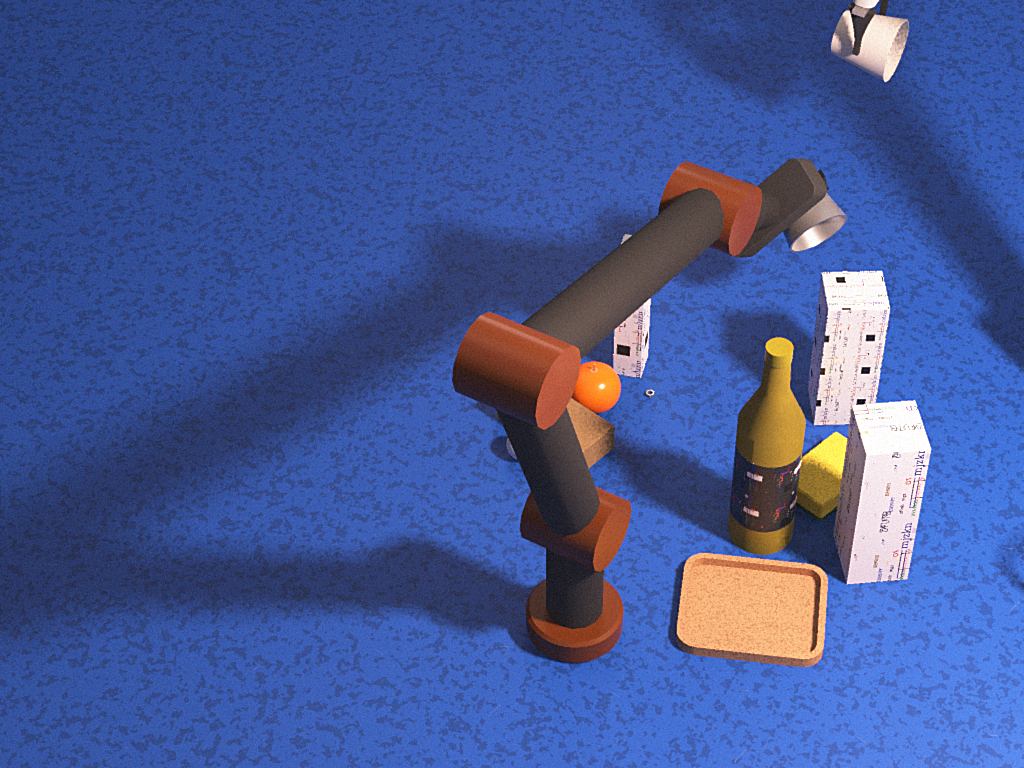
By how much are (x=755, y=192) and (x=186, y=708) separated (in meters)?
0.858

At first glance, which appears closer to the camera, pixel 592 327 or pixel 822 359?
pixel 592 327

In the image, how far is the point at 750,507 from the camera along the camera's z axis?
8.026ft

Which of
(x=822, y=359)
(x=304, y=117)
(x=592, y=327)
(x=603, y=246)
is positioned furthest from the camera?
(x=304, y=117)

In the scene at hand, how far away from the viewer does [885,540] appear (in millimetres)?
2414

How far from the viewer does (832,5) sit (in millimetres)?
3274

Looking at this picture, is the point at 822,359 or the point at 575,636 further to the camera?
the point at 822,359

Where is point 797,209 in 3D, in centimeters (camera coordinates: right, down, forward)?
(33.5, -20.5, 250.4)

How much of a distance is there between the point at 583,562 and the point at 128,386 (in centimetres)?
73.7

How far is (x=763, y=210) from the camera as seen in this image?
2.472 meters

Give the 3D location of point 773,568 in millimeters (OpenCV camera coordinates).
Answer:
(302, 213, 2471)

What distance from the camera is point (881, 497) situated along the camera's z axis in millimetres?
2361

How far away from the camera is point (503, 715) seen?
7.675 ft

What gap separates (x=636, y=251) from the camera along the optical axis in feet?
7.266

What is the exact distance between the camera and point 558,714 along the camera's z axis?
2.339m

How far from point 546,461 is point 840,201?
1.001 m

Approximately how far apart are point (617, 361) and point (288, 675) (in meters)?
0.608
